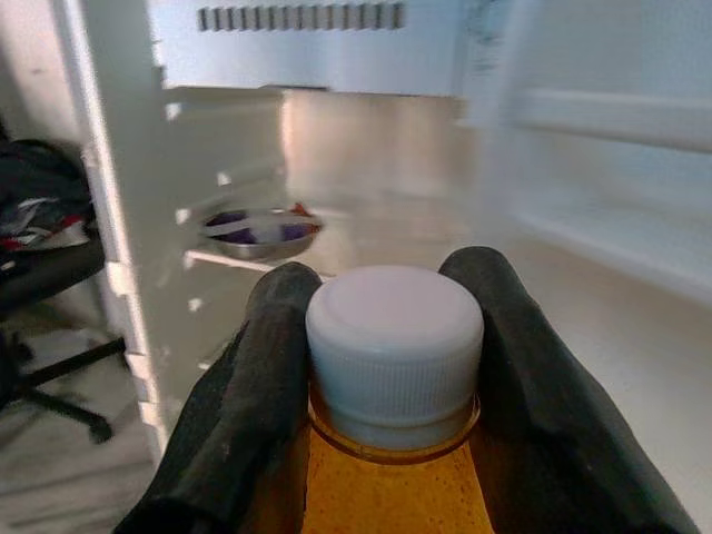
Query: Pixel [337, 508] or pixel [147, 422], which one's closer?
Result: pixel [337, 508]
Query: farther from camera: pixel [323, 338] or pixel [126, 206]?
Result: pixel [126, 206]
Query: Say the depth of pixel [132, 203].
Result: 18.8 inches
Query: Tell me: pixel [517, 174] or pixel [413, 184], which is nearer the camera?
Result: pixel [517, 174]
